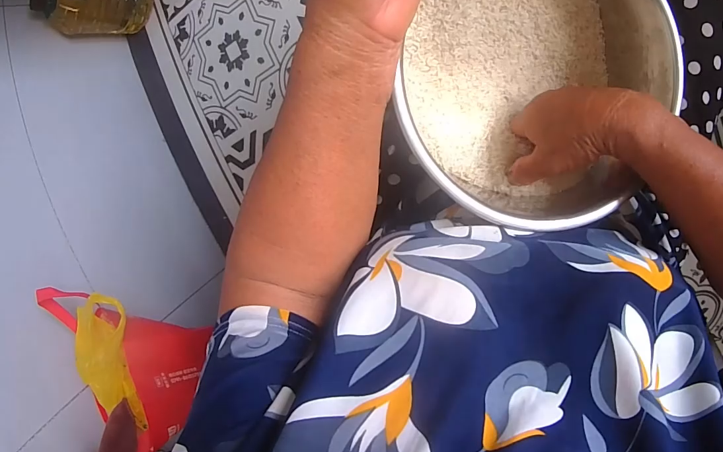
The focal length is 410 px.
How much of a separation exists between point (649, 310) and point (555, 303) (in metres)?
0.061

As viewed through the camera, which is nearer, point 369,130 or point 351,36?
point 351,36

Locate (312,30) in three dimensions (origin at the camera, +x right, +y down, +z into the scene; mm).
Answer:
(-30, -105, 203)

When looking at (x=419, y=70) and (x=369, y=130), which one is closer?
(x=369, y=130)

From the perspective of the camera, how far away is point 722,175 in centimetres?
18.5

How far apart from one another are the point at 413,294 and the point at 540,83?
25.1 centimetres

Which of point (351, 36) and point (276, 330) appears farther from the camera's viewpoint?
point (276, 330)

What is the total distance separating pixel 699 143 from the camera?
200mm

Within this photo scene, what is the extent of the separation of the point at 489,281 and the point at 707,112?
0.888ft

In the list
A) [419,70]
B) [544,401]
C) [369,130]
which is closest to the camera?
[544,401]

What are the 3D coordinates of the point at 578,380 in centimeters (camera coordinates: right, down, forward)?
(11.2, 8.9, 18.8)

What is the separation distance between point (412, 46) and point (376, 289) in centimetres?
19.5

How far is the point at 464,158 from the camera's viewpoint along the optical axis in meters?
0.345

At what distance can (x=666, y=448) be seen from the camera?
137 millimetres

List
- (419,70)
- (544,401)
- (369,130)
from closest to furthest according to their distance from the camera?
(544,401) → (369,130) → (419,70)

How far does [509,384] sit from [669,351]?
0.101 metres

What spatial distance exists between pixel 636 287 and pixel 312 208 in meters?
0.206

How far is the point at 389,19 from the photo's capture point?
0.207 meters

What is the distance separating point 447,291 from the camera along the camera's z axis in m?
0.230

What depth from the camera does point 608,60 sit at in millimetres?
327

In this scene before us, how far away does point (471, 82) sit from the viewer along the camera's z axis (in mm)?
322

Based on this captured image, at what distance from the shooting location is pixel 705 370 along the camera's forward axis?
0.160 meters

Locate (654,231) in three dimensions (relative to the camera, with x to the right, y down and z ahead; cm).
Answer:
(27.6, 1.4, 31.7)
